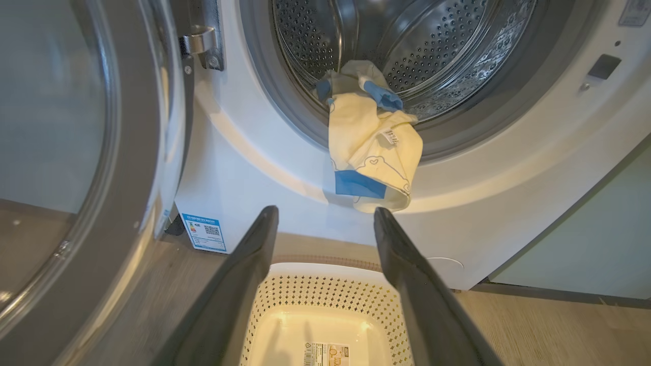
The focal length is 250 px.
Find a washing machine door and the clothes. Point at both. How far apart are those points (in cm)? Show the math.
Washing machine door: pixel (132, 153), depth ≈ 16.2 cm
Clothes: pixel (368, 147), depth ≈ 29.0 cm
Gap in the image plane ≈ 18.0 cm
Depth gap = 29.0 - 16.2 = 12.8 cm
Distance = √(gap in the image plane² + depth gap²) = √(18.0² + 12.8²) = 22.1 cm
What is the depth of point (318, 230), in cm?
41.4
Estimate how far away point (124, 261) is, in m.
0.135
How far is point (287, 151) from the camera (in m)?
0.333
